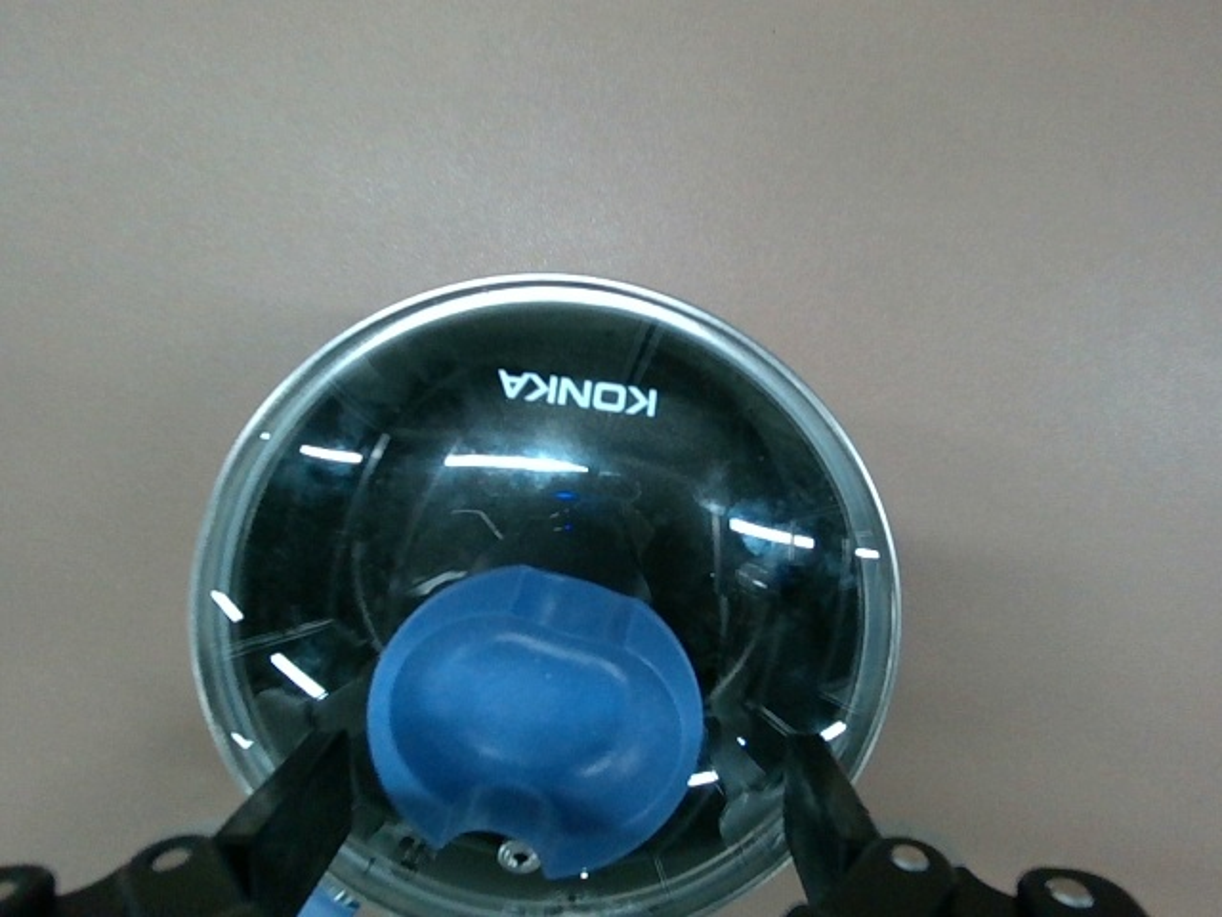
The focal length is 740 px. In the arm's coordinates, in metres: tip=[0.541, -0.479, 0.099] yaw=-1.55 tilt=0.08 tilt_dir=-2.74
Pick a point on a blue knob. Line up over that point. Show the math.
Blue knob: pixel (529, 738)
Where the gripper would land: (570, 746)
Error right in the image ~ -0.006 m
Error up in the image ~ 0.021 m
Image right, in the arm's axes = (cos(yaw), sin(yaw)) = (cos(-1.55), sin(-1.55)) = (0.021, -1.000)
Image up, in the arm's axes = (-sin(yaw), cos(yaw)) = (1.000, 0.021)
Move = error right * image right + error up * image up = -0.006 * (0.021, -1.000) + 0.021 * (1.000, 0.021) = (0.021, 0.006) m
New position = tip + move = (0.541, -0.479) + (0.021, 0.006) = (0.562, -0.473) m
Length of the move = sqrt(0.021**2 + 0.006**2) = 0.022 m
Lined up before moving (within 0.02 m)? 0.022 >= 0.02, so no
